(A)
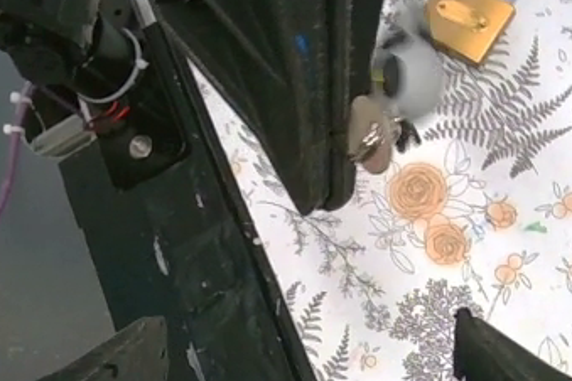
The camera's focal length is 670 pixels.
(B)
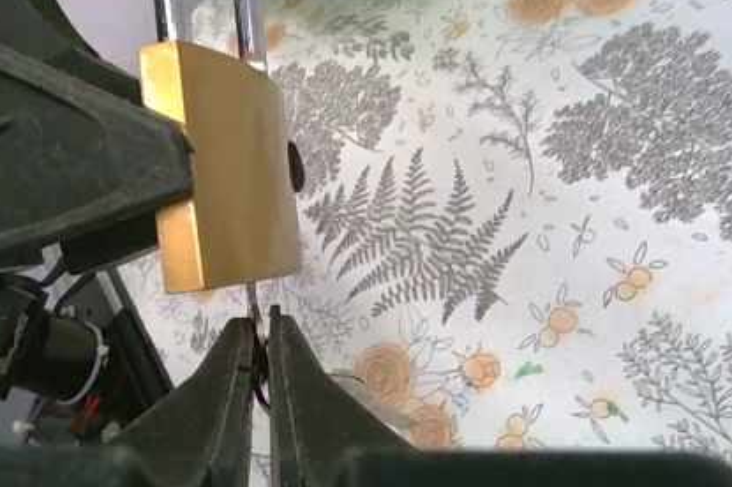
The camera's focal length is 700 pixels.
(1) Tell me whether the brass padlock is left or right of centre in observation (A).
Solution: Right
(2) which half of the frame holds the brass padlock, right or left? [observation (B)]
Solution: Left
